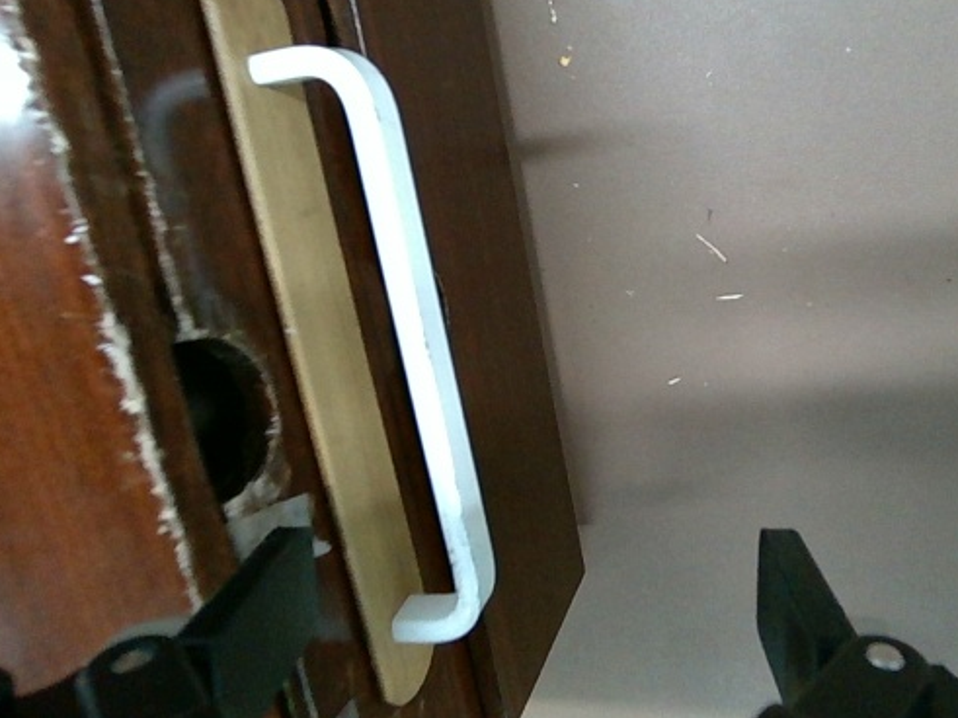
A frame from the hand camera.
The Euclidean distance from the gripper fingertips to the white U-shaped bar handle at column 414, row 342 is 6 centimeters.
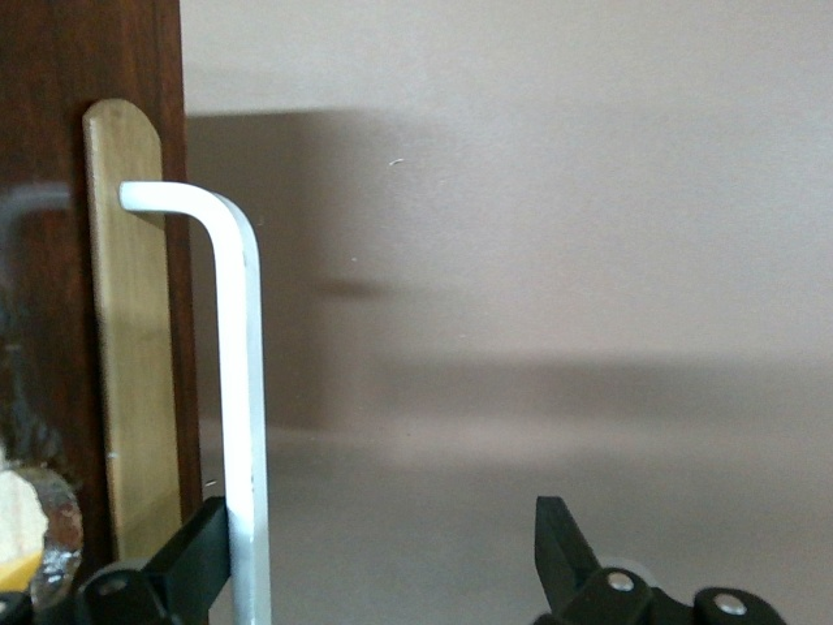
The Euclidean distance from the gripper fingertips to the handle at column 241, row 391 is 7 centimeters.
